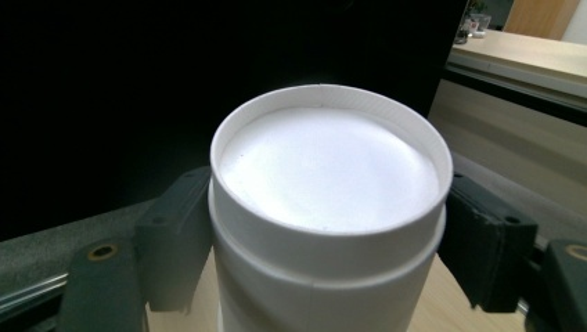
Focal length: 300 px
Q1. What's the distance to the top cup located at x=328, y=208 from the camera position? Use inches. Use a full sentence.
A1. In camera coordinates, the top cup located at x=328, y=208 has a depth of 2.9 in.

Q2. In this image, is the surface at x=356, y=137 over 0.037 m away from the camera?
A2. yes

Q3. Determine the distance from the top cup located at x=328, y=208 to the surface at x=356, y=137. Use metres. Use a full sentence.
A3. From the top cup located at x=328, y=208 to the surface at x=356, y=137 it is 0.028 m.

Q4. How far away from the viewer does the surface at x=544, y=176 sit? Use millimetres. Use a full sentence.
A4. The depth of the surface at x=544, y=176 is 1206 mm.

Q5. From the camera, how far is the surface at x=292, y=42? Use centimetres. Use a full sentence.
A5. The surface at x=292, y=42 lies at roughly 119.2 cm from the camera.

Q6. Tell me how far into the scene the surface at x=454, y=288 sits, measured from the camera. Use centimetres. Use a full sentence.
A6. Along the camera's viewing axis, the surface at x=454, y=288 is 46.1 cm out.

